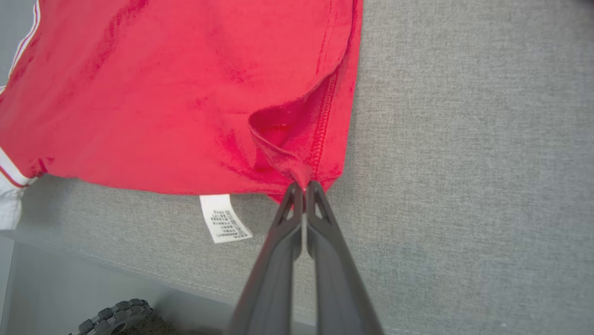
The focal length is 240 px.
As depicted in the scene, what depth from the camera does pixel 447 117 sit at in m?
0.146

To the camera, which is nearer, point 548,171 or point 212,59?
point 548,171

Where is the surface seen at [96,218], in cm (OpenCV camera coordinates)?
(-18.8, 4.8, 21.6)

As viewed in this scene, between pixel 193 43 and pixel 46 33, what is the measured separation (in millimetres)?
222

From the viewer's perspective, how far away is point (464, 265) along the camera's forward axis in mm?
137

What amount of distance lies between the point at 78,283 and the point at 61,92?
197 mm

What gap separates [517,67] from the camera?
0.461 ft

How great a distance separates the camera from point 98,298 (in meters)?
0.223

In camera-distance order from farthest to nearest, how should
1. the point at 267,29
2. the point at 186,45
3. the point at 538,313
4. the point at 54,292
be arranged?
the point at 54,292
the point at 186,45
the point at 267,29
the point at 538,313

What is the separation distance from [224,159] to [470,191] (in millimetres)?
161

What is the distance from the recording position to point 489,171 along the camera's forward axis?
0.138 meters

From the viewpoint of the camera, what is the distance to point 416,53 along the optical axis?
6.14 inches

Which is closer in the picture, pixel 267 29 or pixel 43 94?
pixel 267 29

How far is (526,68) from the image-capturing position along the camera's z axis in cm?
13.9

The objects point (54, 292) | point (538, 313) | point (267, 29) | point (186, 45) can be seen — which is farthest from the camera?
point (54, 292)

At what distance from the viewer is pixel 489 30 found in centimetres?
14.8

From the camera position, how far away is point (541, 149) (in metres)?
0.132

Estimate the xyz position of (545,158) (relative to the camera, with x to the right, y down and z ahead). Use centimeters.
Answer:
(14.3, -0.5, 13.1)

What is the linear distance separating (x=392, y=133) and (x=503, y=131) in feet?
0.206

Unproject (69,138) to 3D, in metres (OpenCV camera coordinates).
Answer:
(-0.224, -0.029, 0.224)

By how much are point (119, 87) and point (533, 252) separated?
33.6 cm

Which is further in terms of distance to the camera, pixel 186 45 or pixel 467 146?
pixel 186 45
